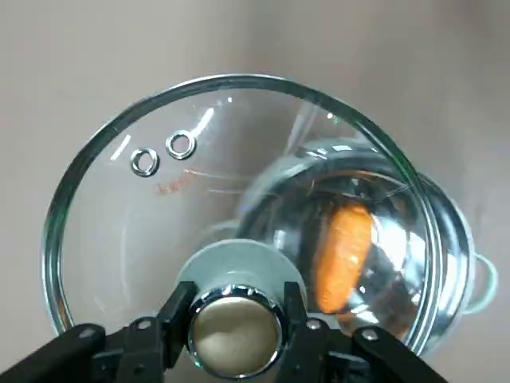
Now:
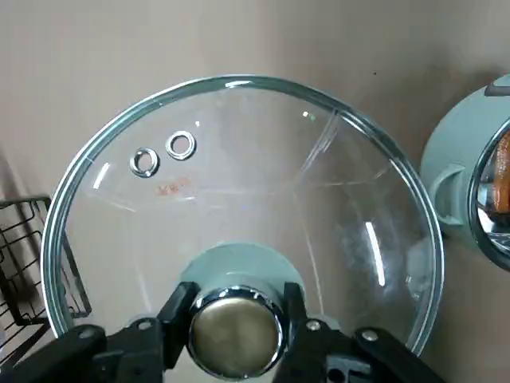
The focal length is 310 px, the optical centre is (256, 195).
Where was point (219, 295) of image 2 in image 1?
moved
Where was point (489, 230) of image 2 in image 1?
hidden
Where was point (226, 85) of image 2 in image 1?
moved
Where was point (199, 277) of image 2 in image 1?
moved
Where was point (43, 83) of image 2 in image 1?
out of view
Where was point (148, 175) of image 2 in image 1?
moved
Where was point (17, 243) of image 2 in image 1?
out of view
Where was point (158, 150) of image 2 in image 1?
moved
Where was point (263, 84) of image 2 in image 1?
moved
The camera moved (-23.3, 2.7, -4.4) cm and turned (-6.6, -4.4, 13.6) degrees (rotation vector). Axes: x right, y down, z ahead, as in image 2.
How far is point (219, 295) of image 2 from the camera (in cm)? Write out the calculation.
In image 1: it moved, so can't triangulate
Depth by eye ≈ 12.3 cm
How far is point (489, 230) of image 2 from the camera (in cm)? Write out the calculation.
In image 1: hidden, so can't triangulate
Depth by eye ≈ 44.1 cm
